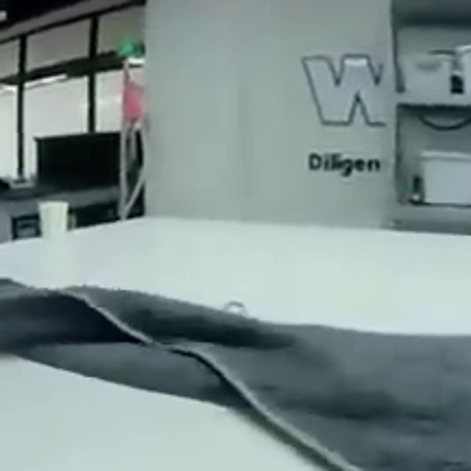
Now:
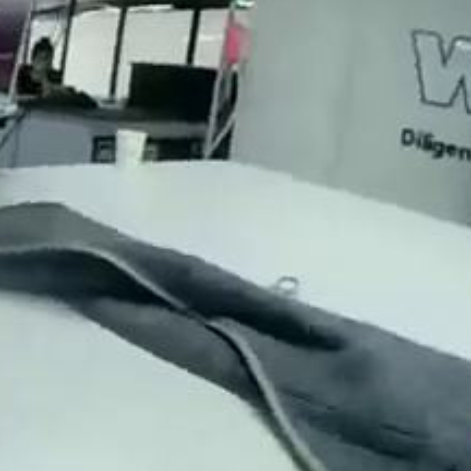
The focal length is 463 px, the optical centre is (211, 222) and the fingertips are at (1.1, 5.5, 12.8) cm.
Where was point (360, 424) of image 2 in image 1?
[330, 400]
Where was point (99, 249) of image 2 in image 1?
[69, 292]
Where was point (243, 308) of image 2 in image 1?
[204, 329]
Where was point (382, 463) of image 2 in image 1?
[359, 425]
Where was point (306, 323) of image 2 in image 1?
[262, 332]
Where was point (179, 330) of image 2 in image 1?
[148, 360]
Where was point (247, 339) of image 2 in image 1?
[214, 353]
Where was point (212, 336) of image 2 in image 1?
[181, 358]
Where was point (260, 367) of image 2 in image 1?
[231, 373]
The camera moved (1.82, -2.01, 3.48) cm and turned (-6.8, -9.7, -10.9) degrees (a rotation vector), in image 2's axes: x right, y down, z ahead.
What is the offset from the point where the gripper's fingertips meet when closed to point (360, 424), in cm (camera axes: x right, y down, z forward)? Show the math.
In image 1: (330, 400)
Lens distortion: too large to triangulate
Depth ≈ 25.5 cm
Right of the camera ≈ 9.2 cm
Down from the camera ≈ 12.4 cm
Offset = (right, down, depth) - fingertips = (9.2, 12.4, 25.5) - (1.1, 5.5, 12.8) = (8.1, 6.9, 12.7) cm
Would closing now pinch that exact spot? no
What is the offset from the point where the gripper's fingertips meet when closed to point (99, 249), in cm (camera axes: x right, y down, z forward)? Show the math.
In image 1: (69, 292)
Lens distortion: too large to triangulate
Depth ≈ 36.7 cm
Right of the camera ≈ -9.1 cm
Down from the camera ≈ 2.2 cm
Offset = (right, down, depth) - fingertips = (-9.1, 2.2, 36.7) - (1.1, 5.5, 12.8) = (-10.2, -3.3, 23.9) cm
Would closing now pinch that exact spot? no
